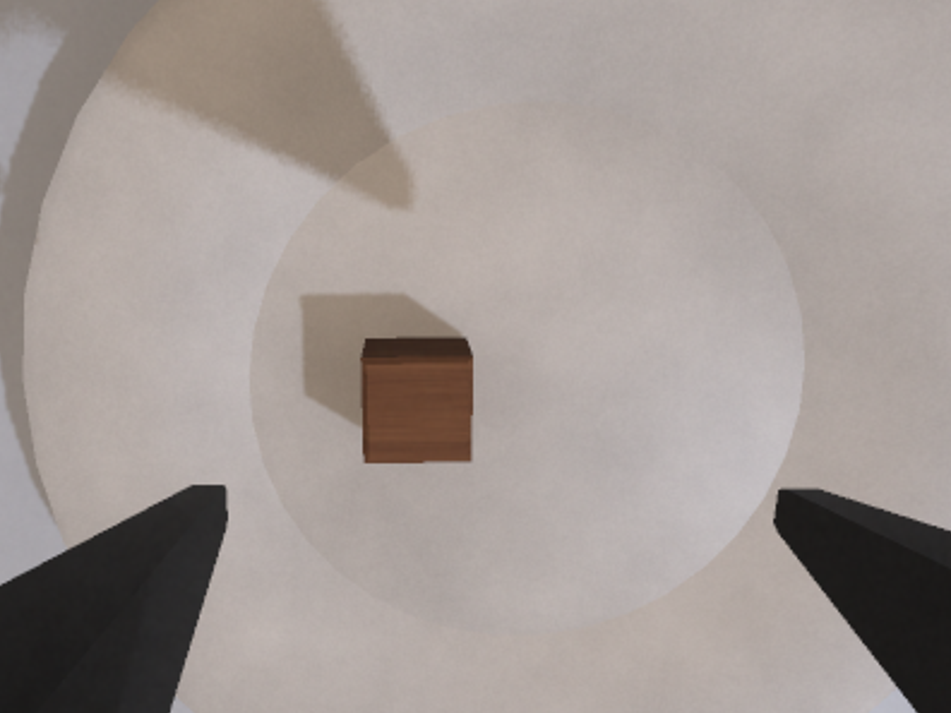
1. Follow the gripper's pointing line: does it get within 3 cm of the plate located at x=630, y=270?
No.
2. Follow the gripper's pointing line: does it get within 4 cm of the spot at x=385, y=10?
No.
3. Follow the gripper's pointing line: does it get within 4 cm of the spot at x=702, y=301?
No.
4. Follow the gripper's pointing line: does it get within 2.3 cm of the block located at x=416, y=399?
Yes.
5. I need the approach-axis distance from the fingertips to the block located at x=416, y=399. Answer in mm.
~65 mm.
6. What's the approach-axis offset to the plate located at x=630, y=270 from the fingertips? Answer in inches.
~4 in.
